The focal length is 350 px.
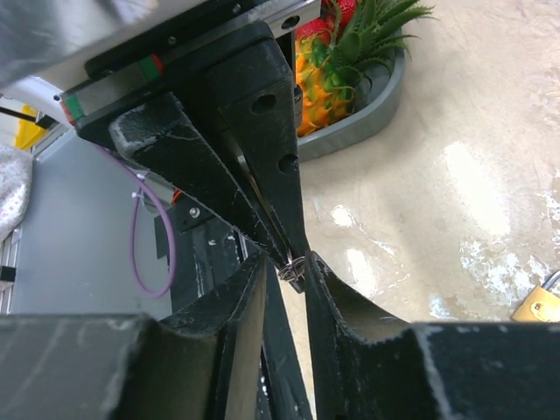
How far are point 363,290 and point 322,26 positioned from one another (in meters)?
0.274

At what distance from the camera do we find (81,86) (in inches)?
3.59

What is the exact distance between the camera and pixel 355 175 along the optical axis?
36.3 centimetres

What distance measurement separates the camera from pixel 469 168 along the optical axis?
30.7 cm

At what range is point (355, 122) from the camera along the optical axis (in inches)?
12.19

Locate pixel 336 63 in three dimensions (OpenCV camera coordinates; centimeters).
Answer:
(4.5, -13.7, 30.8)

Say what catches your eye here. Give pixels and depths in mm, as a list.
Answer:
- fruit tray [376,115]: 318 mm

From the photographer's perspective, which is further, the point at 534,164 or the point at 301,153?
the point at 301,153

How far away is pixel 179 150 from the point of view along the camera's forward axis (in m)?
0.100

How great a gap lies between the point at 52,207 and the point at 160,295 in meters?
0.390

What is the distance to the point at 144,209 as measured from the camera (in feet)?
1.693

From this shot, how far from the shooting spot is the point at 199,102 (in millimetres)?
101

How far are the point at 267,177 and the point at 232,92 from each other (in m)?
0.041

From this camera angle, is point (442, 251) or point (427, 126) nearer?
point (442, 251)

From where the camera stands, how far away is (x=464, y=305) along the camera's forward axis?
27.7 centimetres

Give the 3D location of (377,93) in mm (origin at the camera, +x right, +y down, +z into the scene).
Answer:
(86, -115, 324)

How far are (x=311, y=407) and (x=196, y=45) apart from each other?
317 millimetres

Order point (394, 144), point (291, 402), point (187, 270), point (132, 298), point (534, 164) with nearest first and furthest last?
point (534, 164), point (291, 402), point (394, 144), point (187, 270), point (132, 298)
